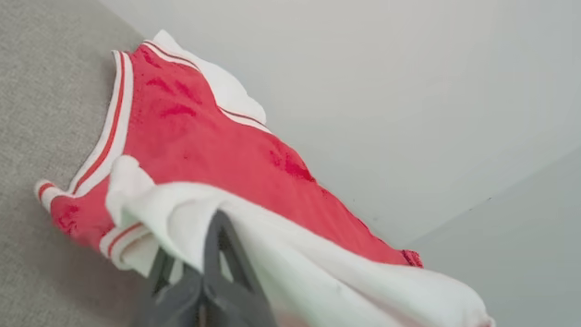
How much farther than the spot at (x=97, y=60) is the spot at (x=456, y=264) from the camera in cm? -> 69.4cm.
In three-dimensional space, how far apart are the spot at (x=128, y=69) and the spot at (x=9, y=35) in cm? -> Best guess: 8.2cm.
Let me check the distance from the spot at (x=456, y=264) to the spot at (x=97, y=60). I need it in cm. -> About 87.9cm.
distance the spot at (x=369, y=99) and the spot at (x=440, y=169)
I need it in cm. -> Just about 20.2cm.
